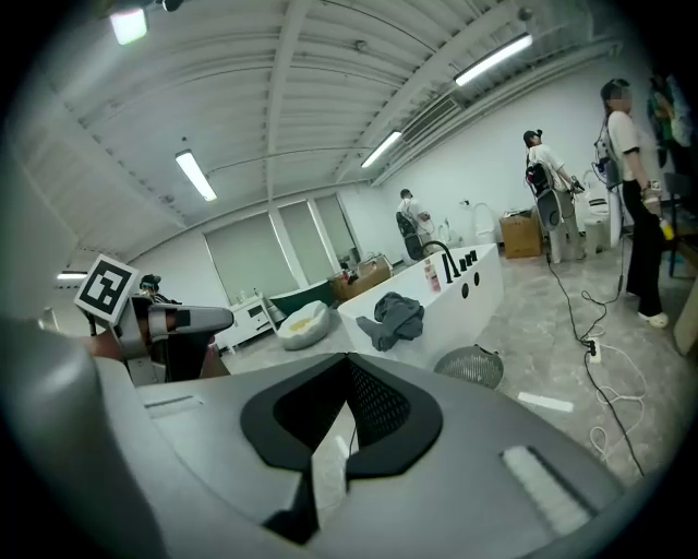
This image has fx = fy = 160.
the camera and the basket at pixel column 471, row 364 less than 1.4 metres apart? Yes.
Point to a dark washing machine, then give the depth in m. I can't spot any dark washing machine.
